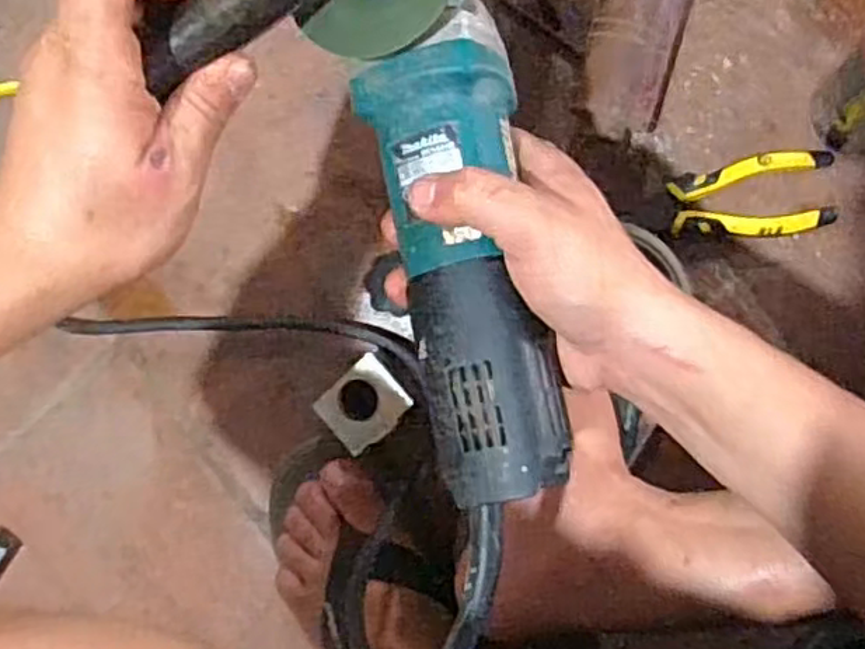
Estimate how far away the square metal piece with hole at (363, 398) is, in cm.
60.6
